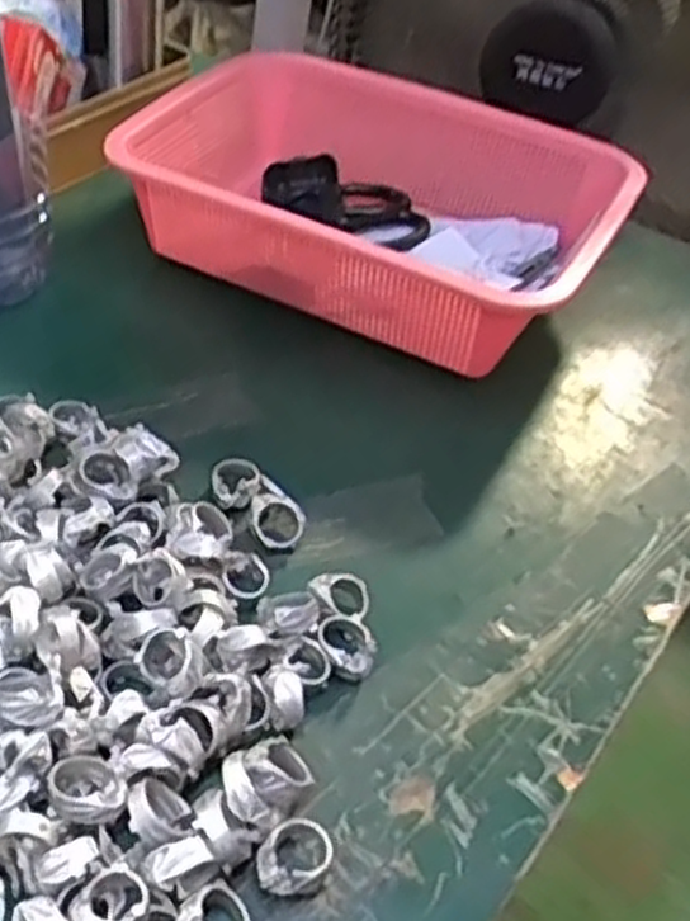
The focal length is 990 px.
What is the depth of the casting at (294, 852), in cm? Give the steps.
Opposite edges: (296, 816), (295, 897)
Real span ≈ 3.0 cm
Span in pixels = √((296 - 295)² + (897 - 816)²) = 81 px
Depth = focal length · real span / span in pixels = 990 · 3.0 / 81 = 36.7 cm
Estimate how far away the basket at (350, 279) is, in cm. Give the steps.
Opposite edges: (121, 123), (589, 276)
Real span ≈ 33.1 cm
Span in pixels = √((589 - 121)² + (276 - 123)²) = 492 px
Depth = focal length · real span / span in pixels = 990 · 33.1 / 492 = 66.6 cm
